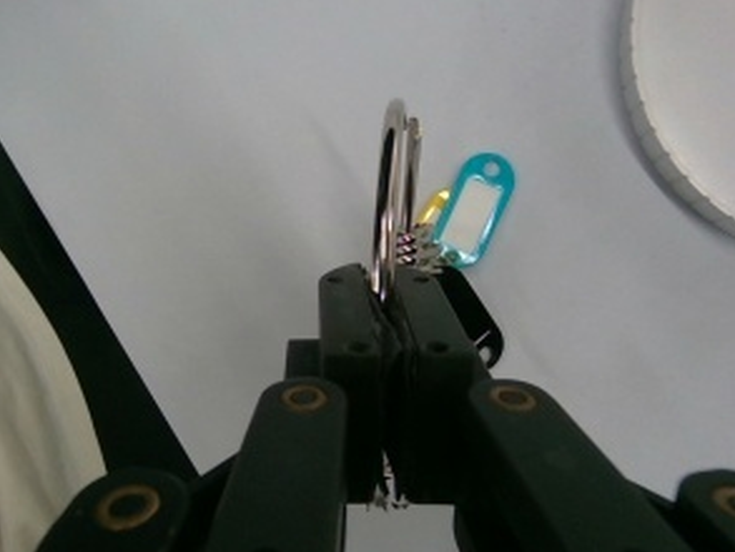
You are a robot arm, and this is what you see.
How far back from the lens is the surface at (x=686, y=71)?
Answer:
7.8 inches
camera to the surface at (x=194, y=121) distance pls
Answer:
9.8 inches
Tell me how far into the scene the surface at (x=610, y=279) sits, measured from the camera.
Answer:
8.5 inches
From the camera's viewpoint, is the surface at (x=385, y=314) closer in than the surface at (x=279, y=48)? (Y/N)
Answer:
Y
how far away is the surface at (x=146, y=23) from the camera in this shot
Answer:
9.9 inches
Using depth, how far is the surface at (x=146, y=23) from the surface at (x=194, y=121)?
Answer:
2.1 inches
